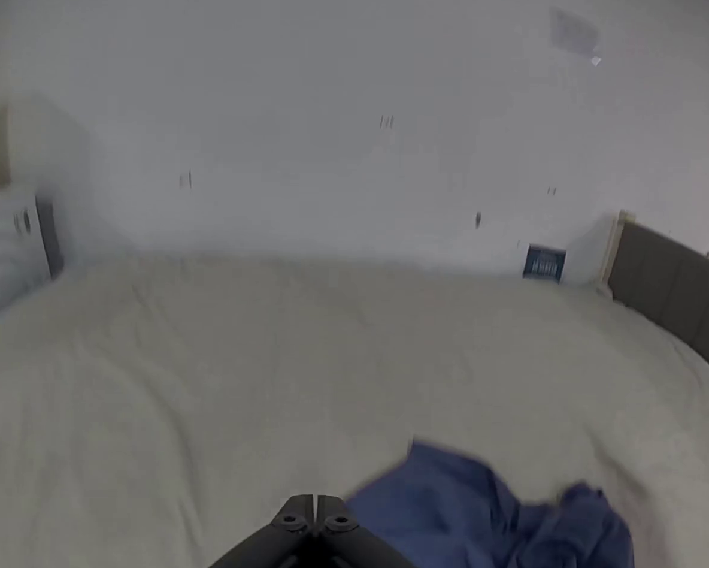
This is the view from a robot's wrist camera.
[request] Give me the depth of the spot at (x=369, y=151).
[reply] It's roughly 104 cm from the lens.
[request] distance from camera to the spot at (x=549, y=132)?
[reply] It's about 103 cm away.
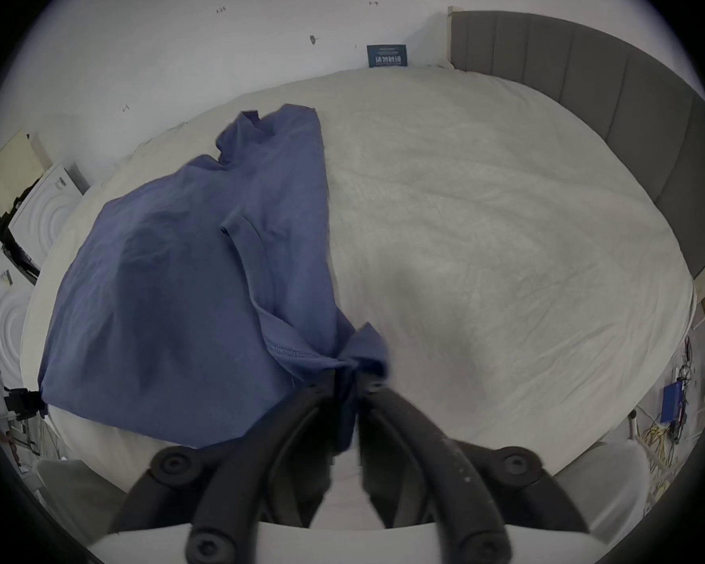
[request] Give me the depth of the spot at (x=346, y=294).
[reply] It's roughly 15 cm from the lens.
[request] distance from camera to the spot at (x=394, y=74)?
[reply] It's about 49 cm away.
